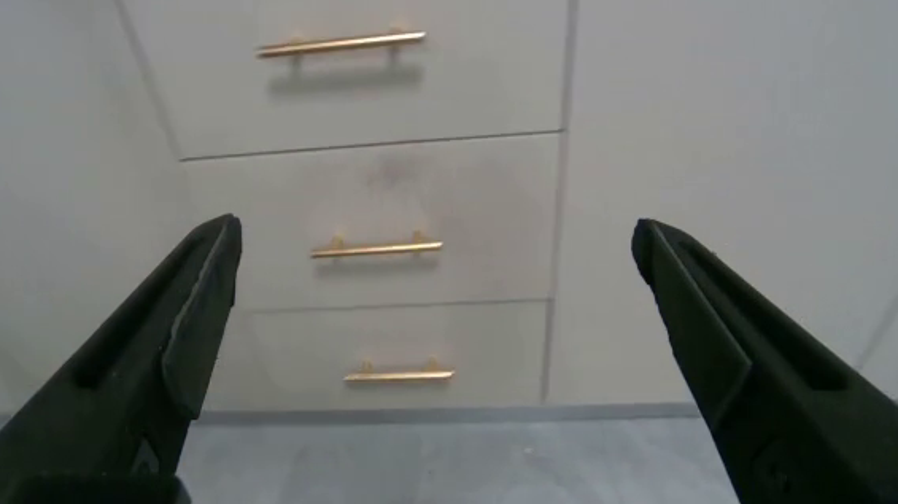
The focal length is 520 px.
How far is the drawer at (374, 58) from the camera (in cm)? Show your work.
Physical span ≈ 38.0 cm
Endpoints: (148, 58), (561, 58)
Span in pixels = 561 − 148 = 413 px
Depth = focal length × physical span ÷ span in pixels = 520 × 38.0 ÷ 413 = 47.8 cm
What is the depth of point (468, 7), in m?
0.44
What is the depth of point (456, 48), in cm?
46.6
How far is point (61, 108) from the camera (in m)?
0.51
